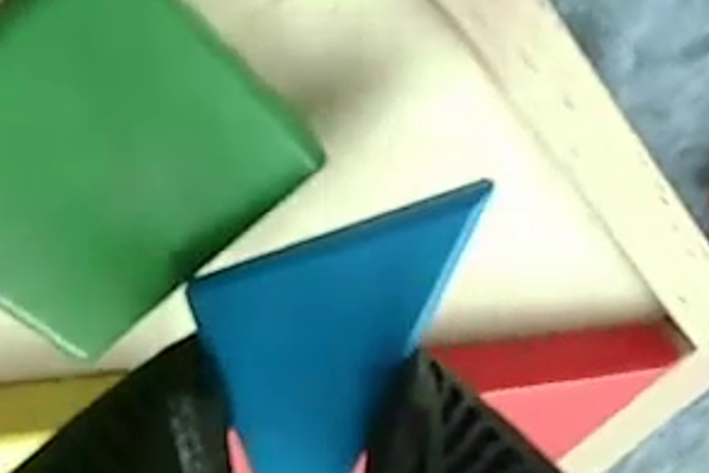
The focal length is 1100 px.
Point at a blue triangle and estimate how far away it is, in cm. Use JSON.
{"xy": [337, 305], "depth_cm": 11.0}
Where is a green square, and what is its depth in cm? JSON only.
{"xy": [69, 162], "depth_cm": 10.1}
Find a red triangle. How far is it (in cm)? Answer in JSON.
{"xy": [544, 379], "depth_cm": 14.2}
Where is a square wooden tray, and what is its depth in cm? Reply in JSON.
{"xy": [495, 3], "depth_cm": 11.2}
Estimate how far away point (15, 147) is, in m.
0.099
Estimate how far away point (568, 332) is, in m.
0.150
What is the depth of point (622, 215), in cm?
13.4
